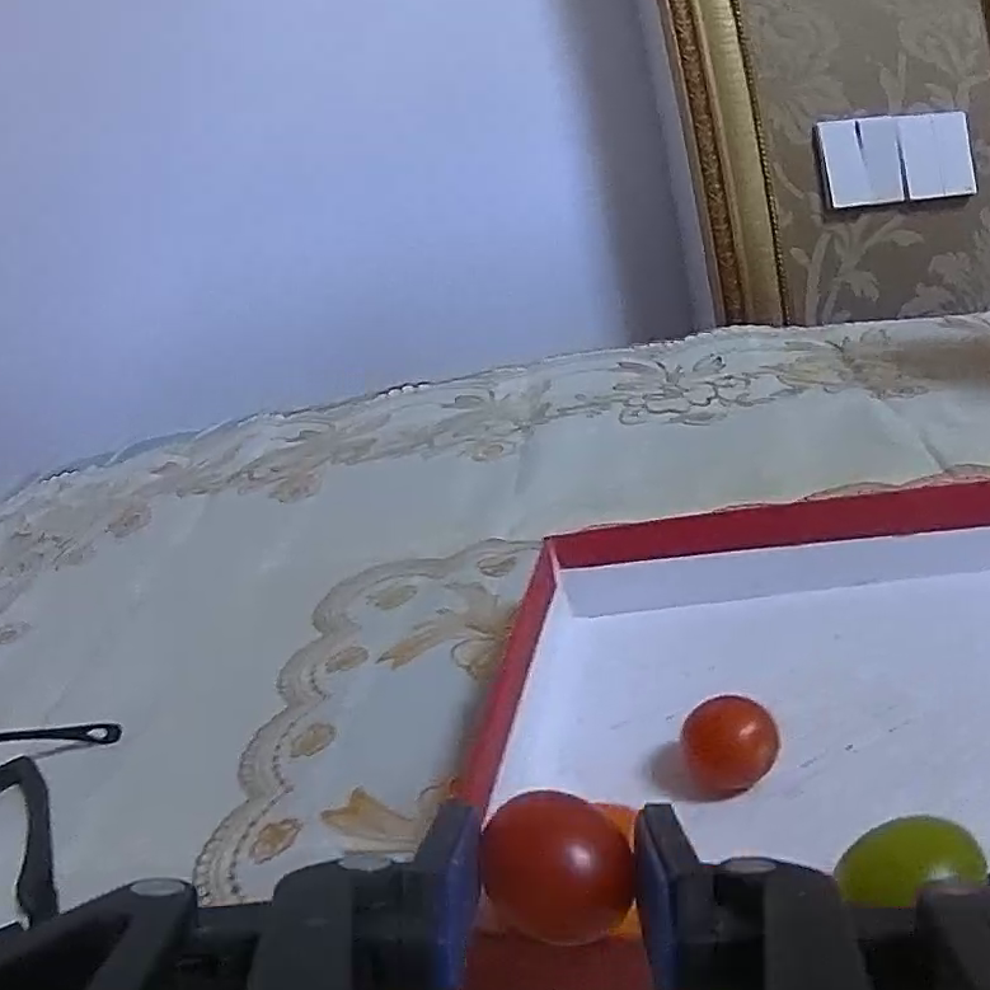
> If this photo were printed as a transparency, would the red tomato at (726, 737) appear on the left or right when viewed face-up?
Right
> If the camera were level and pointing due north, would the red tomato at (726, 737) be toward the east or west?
East
